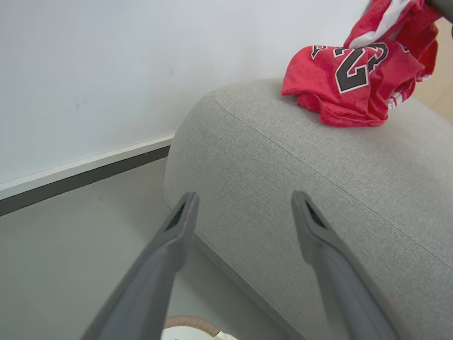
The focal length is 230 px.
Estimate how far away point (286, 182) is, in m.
0.290
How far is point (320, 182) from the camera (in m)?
0.279
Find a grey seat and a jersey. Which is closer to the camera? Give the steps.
Grey seat: at (391, 177), depth: about 28.8 cm
Jersey: at (349, 83), depth: about 32.9 cm
Compare the depths: 28.8 < 32.9
Closer: grey seat
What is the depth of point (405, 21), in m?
0.320
